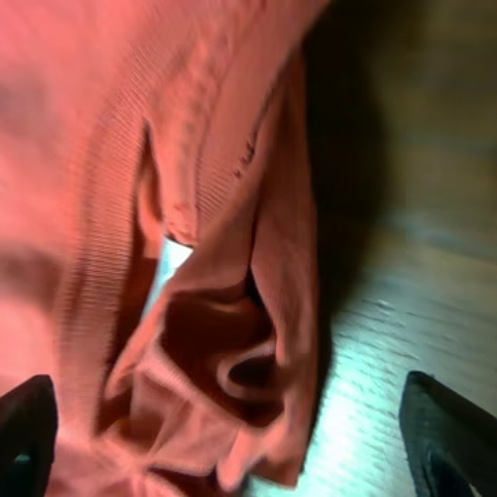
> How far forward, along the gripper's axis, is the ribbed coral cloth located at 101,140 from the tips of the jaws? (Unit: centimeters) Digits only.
5.7
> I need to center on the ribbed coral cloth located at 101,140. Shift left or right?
left
